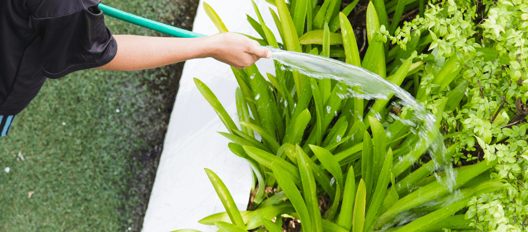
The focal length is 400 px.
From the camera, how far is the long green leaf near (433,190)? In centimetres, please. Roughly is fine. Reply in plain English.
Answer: Relative to the camera, the long green leaf near (433,190) sits at a depth of 90 centimetres.
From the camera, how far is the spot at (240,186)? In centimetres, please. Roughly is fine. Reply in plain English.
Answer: Relative to the camera, the spot at (240,186) sits at a depth of 116 centimetres.
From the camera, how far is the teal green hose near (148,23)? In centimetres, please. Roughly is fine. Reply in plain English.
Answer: Relative to the camera, the teal green hose near (148,23) sits at a depth of 83 centimetres.
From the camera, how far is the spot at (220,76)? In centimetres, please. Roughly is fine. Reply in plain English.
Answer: Relative to the camera, the spot at (220,76) sits at a depth of 128 centimetres.
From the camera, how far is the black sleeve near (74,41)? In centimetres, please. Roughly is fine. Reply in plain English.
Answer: Relative to the camera, the black sleeve near (74,41) sits at a depth of 65 centimetres.
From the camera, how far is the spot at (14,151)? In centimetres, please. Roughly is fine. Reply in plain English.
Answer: Relative to the camera, the spot at (14,151) sits at a depth of 124 centimetres.
